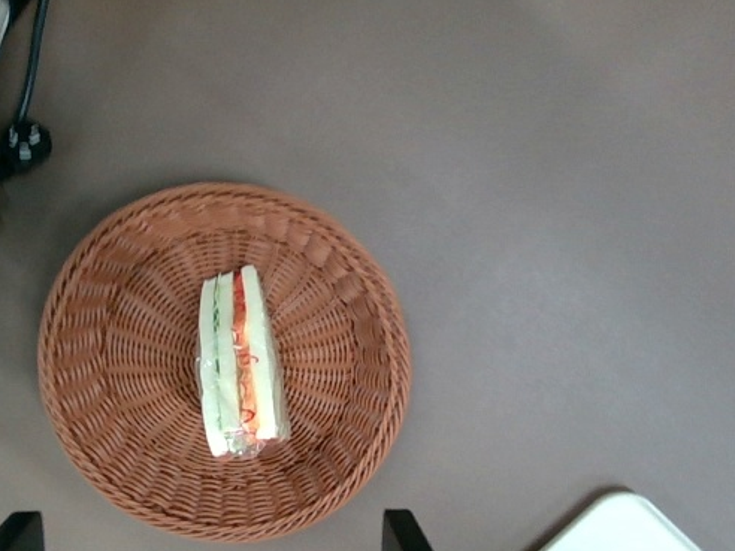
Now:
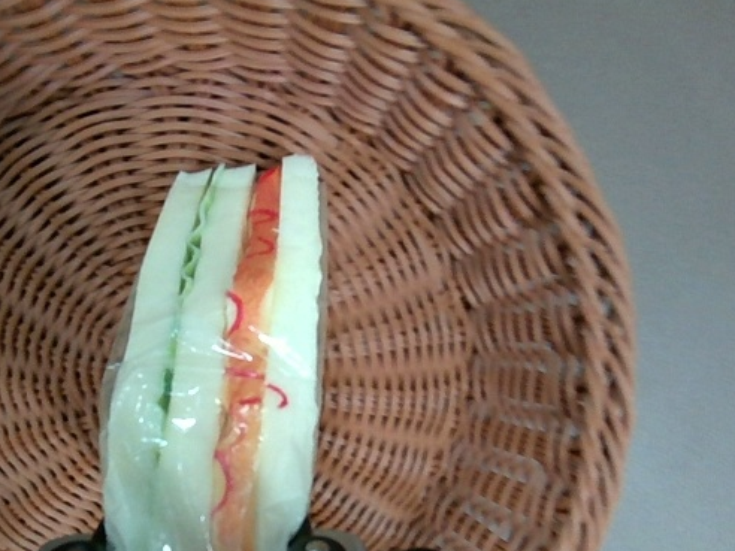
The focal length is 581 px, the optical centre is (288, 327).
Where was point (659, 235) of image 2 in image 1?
[429, 250]
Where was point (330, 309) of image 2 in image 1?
[284, 318]
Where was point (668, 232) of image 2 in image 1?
[433, 247]
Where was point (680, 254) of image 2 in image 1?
[441, 256]
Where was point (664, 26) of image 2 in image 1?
[405, 159]
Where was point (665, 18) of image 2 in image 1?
[405, 156]
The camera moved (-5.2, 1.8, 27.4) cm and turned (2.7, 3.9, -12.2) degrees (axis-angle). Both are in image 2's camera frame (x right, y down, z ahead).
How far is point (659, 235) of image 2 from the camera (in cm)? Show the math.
In image 1: (429, 250)
Lens distortion: small
Corrected for the turn = (429, 250) rotated by (-2.7, -3.9, 12.2) degrees = (397, 305)
Parallax in x = 397 − 659 = -262 px
Pixels from centre = 397 − 288 = 109 px
Depth = (focal length × move right − pixels from centre × move ahead) ÷ parallax = (581 × (-5.2) − 109 × 27.4) ÷ (-262) = (-3021.2 − 2986.6) ÷ (-262) = -6007.8 ÷ (-262) = 22.9 cm
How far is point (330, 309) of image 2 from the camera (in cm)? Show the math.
In image 1: (284, 318)
Lens distortion: small
Corrected for the turn = (284, 318) rotated by (-2.7, -3.9, 12.2) degrees = (244, 340)
Parallax in x = 244 − 330 = -86 px
Pixels from centre = 244 − 288 = -44 px
Depth = (focal length × move right − pixels from centre × move ahead) ÷ parallax = (581 × (-5.2) − (-44) × 27.4) ÷ (-86) = (-3021.2 − (-1205.6)) ÷ (-86) = -1815.6 ÷ (-86) = 21.1 cm
